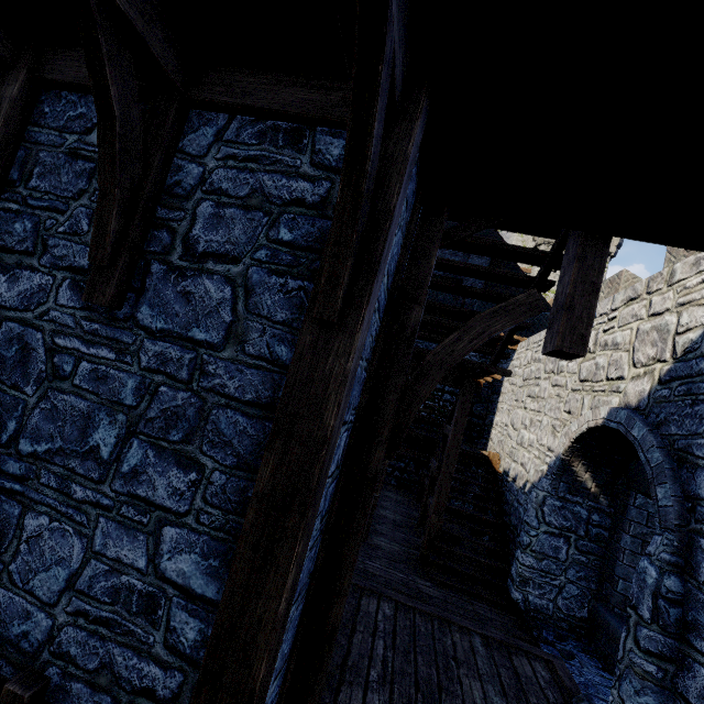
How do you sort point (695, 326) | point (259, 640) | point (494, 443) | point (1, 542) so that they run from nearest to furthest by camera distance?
point (259, 640) < point (1, 542) < point (695, 326) < point (494, 443)

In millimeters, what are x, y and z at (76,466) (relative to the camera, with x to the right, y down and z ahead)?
(-1757, 733, 2244)

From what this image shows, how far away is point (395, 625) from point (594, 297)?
5008 mm

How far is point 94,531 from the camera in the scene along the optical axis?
2.17 m

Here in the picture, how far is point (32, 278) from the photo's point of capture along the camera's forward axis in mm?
2494

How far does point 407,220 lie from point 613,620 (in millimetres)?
6686

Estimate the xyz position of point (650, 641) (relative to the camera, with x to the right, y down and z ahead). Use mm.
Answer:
(2854, 2769, 3363)

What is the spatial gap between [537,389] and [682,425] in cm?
491

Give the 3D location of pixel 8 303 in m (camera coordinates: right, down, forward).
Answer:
(-2.44, -0.35, 2.50)

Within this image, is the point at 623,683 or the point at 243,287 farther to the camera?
the point at 623,683

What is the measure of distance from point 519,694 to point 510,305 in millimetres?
4831

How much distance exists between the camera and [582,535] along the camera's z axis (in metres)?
6.34

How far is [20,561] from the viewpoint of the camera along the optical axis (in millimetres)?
2221

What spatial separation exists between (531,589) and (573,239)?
6.27 metres

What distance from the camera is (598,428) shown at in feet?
18.2

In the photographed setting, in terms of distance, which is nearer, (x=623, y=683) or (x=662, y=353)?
(x=623, y=683)

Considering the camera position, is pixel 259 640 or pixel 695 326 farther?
pixel 695 326

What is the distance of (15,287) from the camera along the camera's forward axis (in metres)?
2.51

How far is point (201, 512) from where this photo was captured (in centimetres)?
208

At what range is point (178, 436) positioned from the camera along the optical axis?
2162mm

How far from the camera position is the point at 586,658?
5.60 m

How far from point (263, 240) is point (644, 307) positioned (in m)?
5.74

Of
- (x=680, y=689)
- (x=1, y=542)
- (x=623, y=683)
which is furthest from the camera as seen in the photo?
(x=623, y=683)
